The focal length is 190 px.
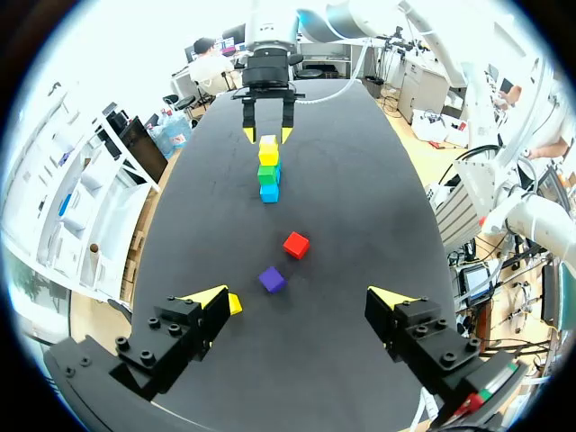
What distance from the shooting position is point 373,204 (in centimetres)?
36.0

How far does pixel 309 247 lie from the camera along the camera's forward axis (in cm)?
33.0

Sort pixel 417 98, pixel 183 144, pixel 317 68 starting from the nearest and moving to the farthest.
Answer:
pixel 417 98, pixel 183 144, pixel 317 68

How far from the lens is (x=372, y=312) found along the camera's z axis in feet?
0.308

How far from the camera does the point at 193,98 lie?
1769 millimetres

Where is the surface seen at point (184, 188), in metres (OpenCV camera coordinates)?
(-0.297, -0.084, 0.432)

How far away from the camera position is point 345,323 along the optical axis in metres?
0.261

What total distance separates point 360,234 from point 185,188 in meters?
0.433

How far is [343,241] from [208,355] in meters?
0.323

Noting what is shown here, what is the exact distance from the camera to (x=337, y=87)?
0.640 m

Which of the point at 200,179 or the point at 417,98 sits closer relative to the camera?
the point at 200,179

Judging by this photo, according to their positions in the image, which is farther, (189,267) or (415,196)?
(415,196)

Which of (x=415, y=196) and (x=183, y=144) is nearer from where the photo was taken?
(x=415, y=196)

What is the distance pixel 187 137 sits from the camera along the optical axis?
70.27 inches

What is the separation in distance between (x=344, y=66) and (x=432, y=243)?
3110 mm

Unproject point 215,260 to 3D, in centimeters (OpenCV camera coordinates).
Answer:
(-15.4, 7.6, 33.1)

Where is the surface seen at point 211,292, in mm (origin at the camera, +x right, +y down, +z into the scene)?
(-48, 41, 94)

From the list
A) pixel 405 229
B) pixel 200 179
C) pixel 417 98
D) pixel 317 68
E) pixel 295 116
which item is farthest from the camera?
pixel 317 68

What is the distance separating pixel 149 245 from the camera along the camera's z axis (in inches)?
14.13

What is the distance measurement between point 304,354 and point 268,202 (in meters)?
0.291

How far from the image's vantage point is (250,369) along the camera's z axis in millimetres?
232

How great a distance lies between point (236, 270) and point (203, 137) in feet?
1.571

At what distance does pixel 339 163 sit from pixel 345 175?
0.126 ft
